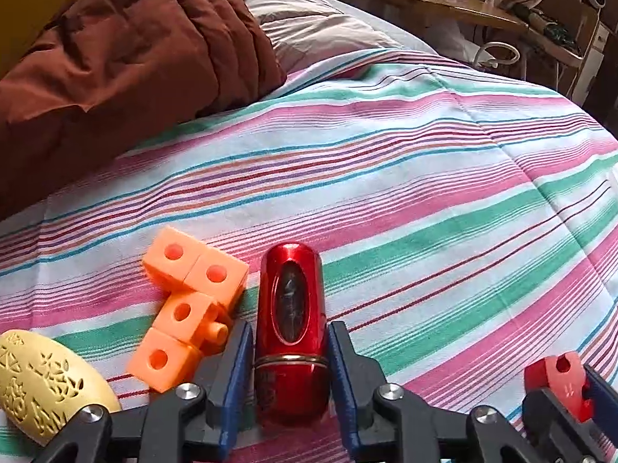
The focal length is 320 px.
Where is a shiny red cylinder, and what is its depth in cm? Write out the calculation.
Location: (290, 345)
Edges: (256, 334), (325, 334)
Span in pixels = 325 − 256 = 69 px
Real span ≈ 2.4 cm
Depth = focal length × real span / span in pixels = 320 × 2.4 / 69 = 11.1 cm
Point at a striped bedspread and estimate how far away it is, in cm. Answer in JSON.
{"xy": [454, 201], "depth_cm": 16.8}
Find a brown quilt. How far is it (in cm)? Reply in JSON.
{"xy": [159, 42], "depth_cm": 17.9}
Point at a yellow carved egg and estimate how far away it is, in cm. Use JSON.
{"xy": [40, 383], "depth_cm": 8.3}
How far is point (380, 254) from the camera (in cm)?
14.8
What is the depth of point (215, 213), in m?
0.159
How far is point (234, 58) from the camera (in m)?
0.213
